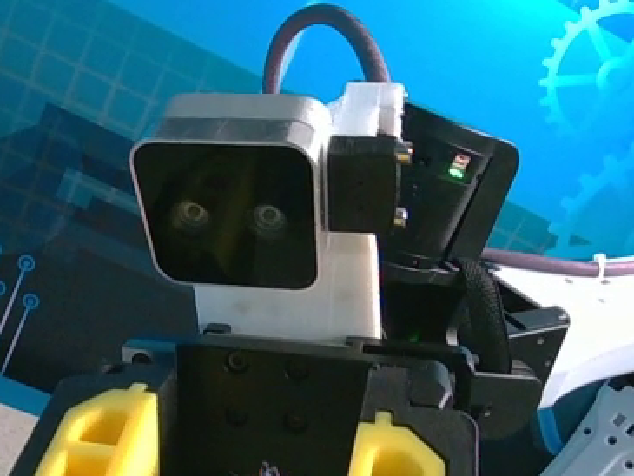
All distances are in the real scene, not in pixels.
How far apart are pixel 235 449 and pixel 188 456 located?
0.014 metres

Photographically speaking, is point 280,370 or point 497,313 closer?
point 280,370

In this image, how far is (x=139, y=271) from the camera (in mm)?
706

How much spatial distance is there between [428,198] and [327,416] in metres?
0.090

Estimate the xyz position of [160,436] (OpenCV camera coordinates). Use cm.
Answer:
(-3.8, 4.9, 16.1)

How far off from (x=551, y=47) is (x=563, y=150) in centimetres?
10.5

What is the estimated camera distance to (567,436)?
2.748 ft

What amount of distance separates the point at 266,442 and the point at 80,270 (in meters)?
0.572

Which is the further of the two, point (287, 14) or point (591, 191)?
point (591, 191)

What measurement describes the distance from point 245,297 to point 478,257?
123 millimetres

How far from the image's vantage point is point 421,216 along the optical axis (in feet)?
0.768

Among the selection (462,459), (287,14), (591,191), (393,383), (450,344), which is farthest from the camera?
(591,191)

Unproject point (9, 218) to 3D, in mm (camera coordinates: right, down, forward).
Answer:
(-316, -21, 673)

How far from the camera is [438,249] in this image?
0.243m

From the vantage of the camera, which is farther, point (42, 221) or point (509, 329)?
point (42, 221)

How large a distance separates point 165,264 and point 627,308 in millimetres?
272

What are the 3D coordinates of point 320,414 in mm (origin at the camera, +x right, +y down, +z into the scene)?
(1, 45, 173)

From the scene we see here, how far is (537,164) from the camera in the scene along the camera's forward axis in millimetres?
729

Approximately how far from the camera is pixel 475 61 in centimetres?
69.1

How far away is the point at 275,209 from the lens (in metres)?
0.155

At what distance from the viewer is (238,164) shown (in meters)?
0.148

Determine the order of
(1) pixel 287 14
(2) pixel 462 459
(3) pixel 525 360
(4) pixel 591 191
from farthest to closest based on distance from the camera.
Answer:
(4) pixel 591 191 → (1) pixel 287 14 → (3) pixel 525 360 → (2) pixel 462 459

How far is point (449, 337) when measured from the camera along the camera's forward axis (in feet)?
0.884
